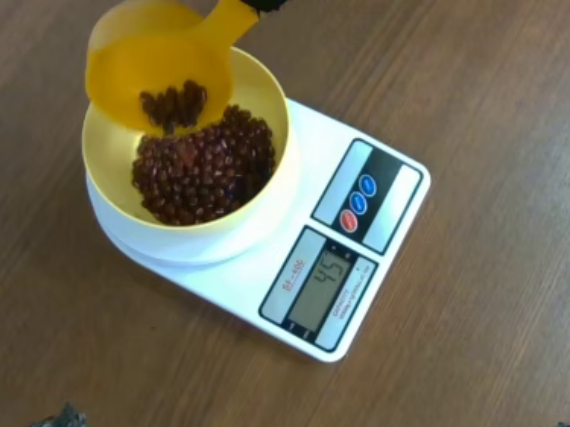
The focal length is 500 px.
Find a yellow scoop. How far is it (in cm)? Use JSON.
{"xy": [157, 46], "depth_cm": 21.6}
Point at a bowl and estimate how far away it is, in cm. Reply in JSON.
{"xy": [110, 142], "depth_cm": 30.0}
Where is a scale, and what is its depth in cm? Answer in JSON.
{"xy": [298, 286], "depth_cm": 32.3}
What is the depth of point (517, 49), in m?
0.386
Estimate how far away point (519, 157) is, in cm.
36.4
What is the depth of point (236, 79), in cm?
31.1
